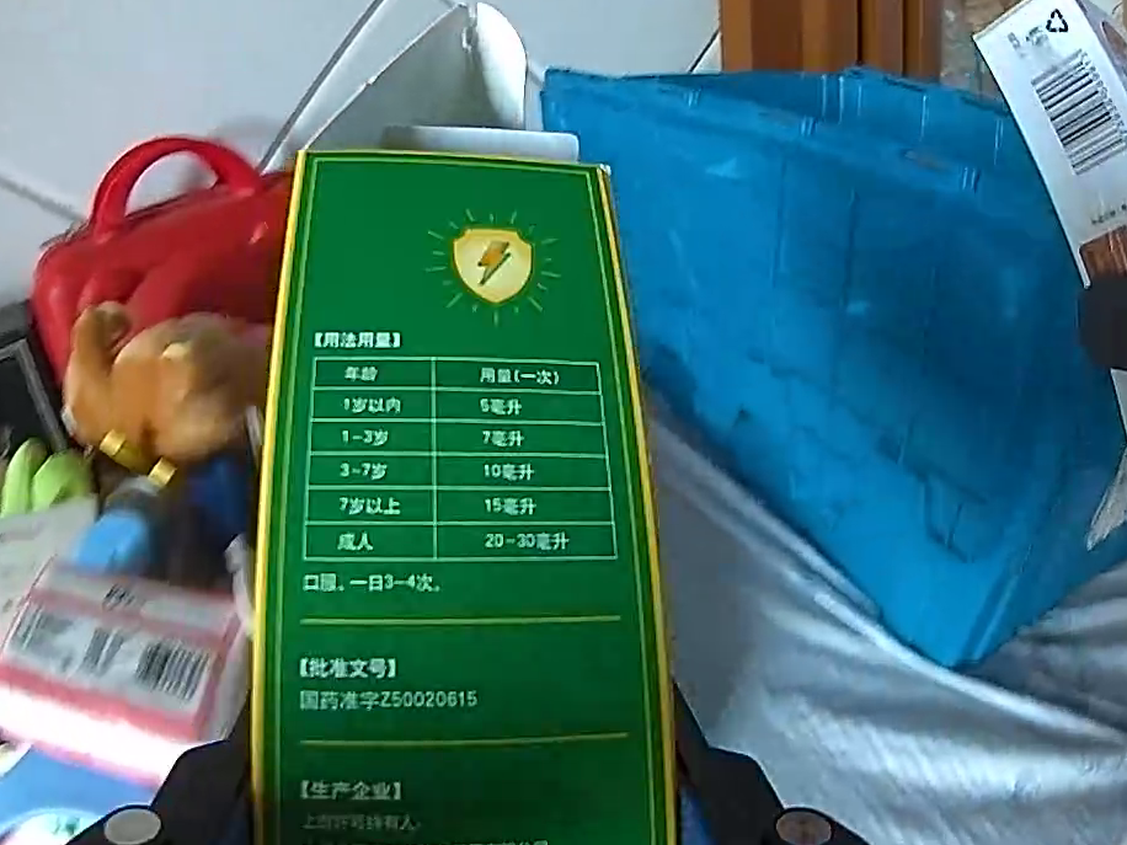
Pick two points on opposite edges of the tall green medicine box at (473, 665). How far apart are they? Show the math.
Real size ~ 5.2 cm
Opposite edges: (254, 671), (667, 660)
Size in the image = sqrt((667 - 254)**2 + (671 - 660)**2) = 413 px
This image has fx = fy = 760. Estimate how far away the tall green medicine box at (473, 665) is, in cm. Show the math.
Distance from the camera = focal length * real size / size in the image = 760 * 5.2 / 413 = 9.6 cm
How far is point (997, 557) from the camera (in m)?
0.309
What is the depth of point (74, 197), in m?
0.602
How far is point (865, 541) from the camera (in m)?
0.412
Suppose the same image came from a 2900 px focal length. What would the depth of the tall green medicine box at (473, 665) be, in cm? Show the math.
Distance from the camera = focal length * real size / size in the image = 2900 * 5.2 / 413 = 36.5 cm
